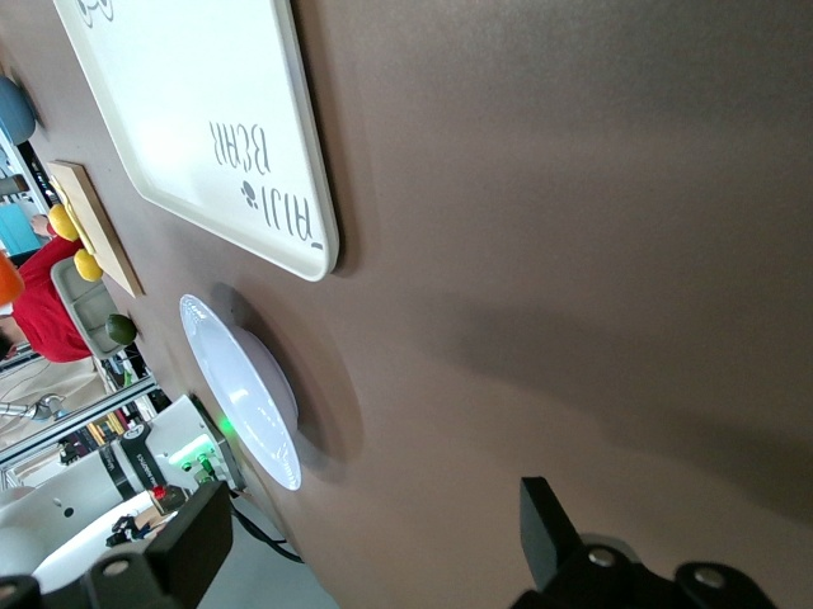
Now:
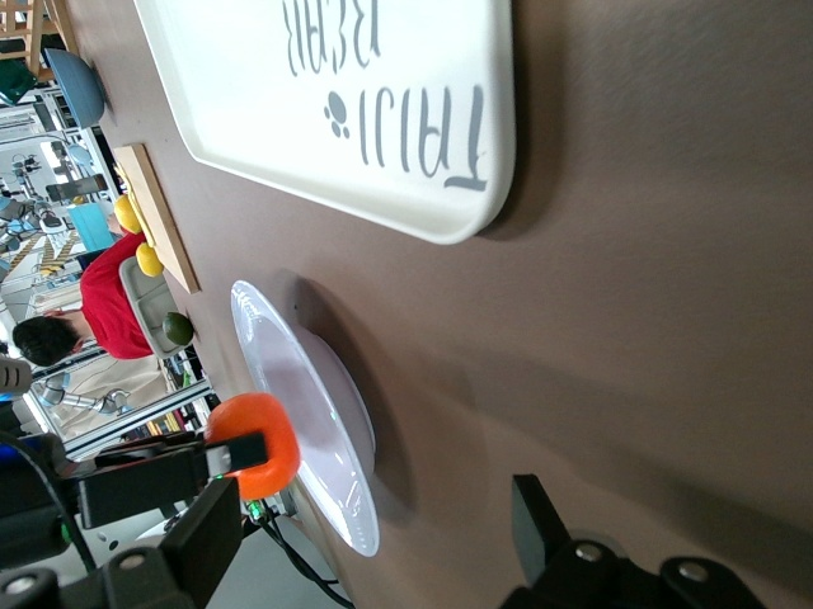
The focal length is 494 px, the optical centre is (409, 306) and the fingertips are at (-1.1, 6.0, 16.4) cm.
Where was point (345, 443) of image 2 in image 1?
[275, 412]
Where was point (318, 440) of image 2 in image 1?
[256, 413]
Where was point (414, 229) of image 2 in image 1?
[296, 270]
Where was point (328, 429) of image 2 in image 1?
[262, 403]
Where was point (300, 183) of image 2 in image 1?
[228, 231]
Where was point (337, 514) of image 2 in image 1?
[271, 464]
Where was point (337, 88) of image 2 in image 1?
[247, 180]
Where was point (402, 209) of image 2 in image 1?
[290, 257]
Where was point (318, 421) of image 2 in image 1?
[254, 399]
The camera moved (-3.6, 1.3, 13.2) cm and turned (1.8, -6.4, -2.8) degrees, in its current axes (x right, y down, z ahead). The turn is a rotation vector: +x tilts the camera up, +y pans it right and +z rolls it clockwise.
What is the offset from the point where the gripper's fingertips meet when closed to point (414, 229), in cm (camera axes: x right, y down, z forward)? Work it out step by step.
Match in image 1: (296, 270)
Lens distortion: small
Corrected for the turn = (296, 270) rotated by (-1.8, 6.4, 2.8) degrees = (354, 282)
Parallax in x = 354 - 414 = -60 px
Pixels from centre = 354 - 409 = -55 px
Depth = (focal length * move right - pixels from centre * move ahead) / parallax = (494 * (-3.6) - (-55) * 13.2) / (-60) = (-1778.4 - (-726)) / (-60) = -1052.4 / (-60) = 17.5 cm
Right of the camera = (x - centre x) * depth / focal length = (414 - 409) * 17.5 / 494 = 0.2 cm
Down from the camera = (y - centre y) * depth / focal length = (229 - 306) * 17.5 / 494 = -2.7 cm
Offset = (right, down, depth) - fingertips = (0.2, -2.7, 17.5) - (-1.1, 6.0, 16.4) = (1.3, -8.7, 1.1) cm
Between the fingers? no
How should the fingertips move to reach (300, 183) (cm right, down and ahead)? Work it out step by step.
Match in image 1: (228, 231)
Lens distortion: small
Corrected for the turn = (228, 231) rotated by (-1.8, 6.4, 2.8) degrees = (292, 242)
Parallax in y = 242 - 183 = 59 px
Pixels from centre = 242 - 306 = -64 px
Depth = (focal length * move down - pixels from centre * move ahead) / parallax = (494 * 1.3 - (-64) * 13.2) / 59 = (642.2 - (-844.8)) / 59 = 1487 / 59 = 25.2 cm
Right of the camera = (x - centre x) * depth / focal length = (300 - 409) * 25.2 / 494 = -5.6 cm
Down from the camera = (y - centre y) * depth / focal length = (183 - 306) * 25.2 / 494 = -6.3 cm
Offset = (right, down, depth) - fingertips = (-5.6, -6.3, 25.2) - (-1.1, 6.0, 16.4) = (-4.5, -12.3, 8.8) cm
Between the fingers? no
